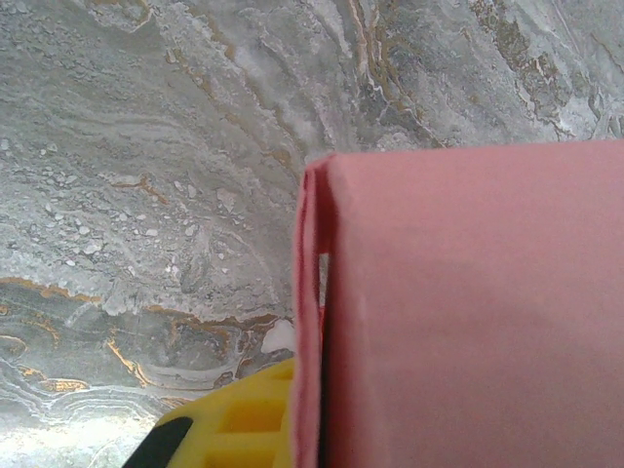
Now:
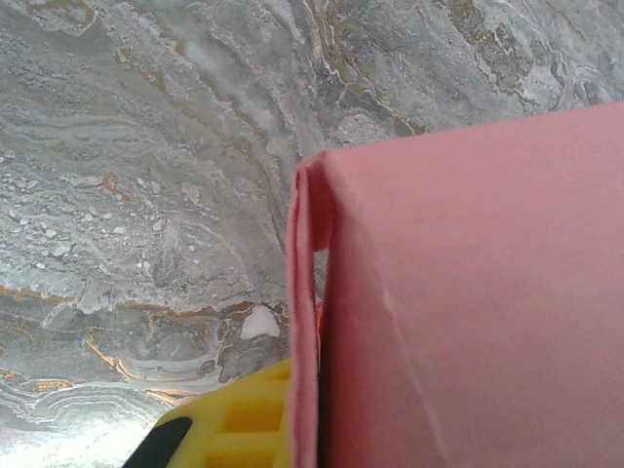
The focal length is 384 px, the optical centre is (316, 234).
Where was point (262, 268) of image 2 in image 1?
[289, 282]
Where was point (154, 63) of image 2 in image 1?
[203, 66]
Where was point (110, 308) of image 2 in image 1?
[135, 311]
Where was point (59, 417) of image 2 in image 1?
[74, 419]
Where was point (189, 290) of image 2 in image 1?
[215, 298]
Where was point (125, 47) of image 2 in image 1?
[176, 47]
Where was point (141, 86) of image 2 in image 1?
[188, 88]
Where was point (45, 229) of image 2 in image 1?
[79, 226]
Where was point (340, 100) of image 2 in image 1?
[381, 118]
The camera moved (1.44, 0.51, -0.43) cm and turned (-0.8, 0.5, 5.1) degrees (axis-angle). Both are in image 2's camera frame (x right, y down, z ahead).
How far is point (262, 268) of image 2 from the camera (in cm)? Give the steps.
Match in image 1: (289, 282)
Lens distortion: small
Corrected for the turn = (289, 282) rotated by (0.8, -0.5, -5.1) degrees = (290, 279)
Parallax in x = 290 − 262 = 28 px
Pixels from centre = 290 − 316 = -26 px
Depth = (focal length × move right − pixels from centre × move ahead) ÷ parallax = (384 × 1.44 − (-26) × (-0.43)) ÷ 28 = (552.96 − 11.18) ÷ 28 = 541.78 ÷ 28 = 19.3 cm
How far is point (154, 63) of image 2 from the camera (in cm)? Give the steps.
Match in image 1: (203, 66)
Lens distortion: small
Corrected for the turn = (203, 66) rotated by (0.8, -0.5, -5.1) degrees = (184, 70)
Parallax in x = 184 − 154 = 30 px
Pixels from centre = 184 − 316 = -132 px
Depth = (focal length × move right − pixels from centre × move ahead) ÷ parallax = (384 × 1.44 − (-132) × (-0.43)) ÷ 30 = (552.96 − 56.76) ÷ 30 = 496.2 ÷ 30 = 16.5 cm
